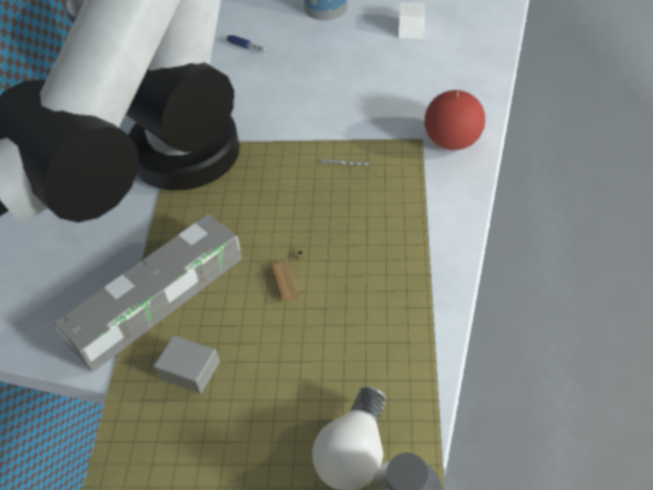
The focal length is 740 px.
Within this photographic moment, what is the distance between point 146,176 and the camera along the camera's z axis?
0.870 meters

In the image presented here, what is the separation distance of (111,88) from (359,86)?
0.383 meters

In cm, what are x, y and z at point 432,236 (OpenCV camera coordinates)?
(11.6, -0.9, 81.0)

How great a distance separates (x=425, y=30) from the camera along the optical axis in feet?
3.480

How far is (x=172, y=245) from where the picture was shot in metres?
0.773

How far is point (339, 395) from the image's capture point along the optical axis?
0.691 meters

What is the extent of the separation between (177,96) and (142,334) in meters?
0.249

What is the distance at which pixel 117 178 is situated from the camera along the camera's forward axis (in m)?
0.725

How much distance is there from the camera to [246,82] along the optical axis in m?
1.007

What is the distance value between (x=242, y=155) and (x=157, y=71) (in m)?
0.159

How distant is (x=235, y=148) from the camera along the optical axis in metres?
0.890

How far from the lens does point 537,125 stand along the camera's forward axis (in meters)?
2.245

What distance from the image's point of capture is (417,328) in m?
0.733

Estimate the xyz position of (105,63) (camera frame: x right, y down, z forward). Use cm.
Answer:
(-20.3, -16.7, 69.1)

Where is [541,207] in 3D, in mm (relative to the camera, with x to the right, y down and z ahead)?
(591, -103, 2027)
